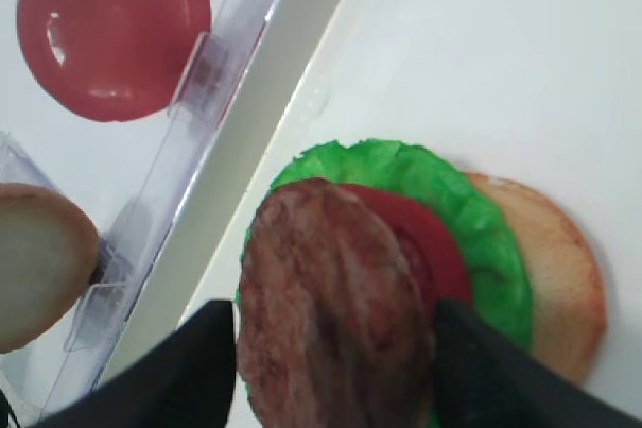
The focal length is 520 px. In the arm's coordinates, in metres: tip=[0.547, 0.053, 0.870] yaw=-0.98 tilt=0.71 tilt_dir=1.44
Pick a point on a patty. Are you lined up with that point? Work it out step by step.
Patty: at (331, 348)
Spot straight below the gripper: (332, 332)
Gap right in the picture ≈ 0.007 m
Gap up in the picture ≈ -0.002 m
Picture right, in the arm's axes = (cos(yaw), sin(yaw)) = (cos(-0.98), sin(-0.98)) = (0.557, -0.830)
Picture up, in the arm's axes = (-sin(yaw), cos(yaw)) = (0.830, 0.557)
Move = gap right × picture right + gap up × picture up = 0.007 × (0.557, -0.830) + (-0.002) × (0.830, 0.557) = (0.002, -0.007) m
Goal = tip + move = (0.547, 0.053) + (0.002, -0.007) = (0.549, 0.046) m
Distance to move = √(0.002² + (-0.007)²) = 0.007 m
Lined up (within 0.02 m)? 0.007 < 0.02, so yes
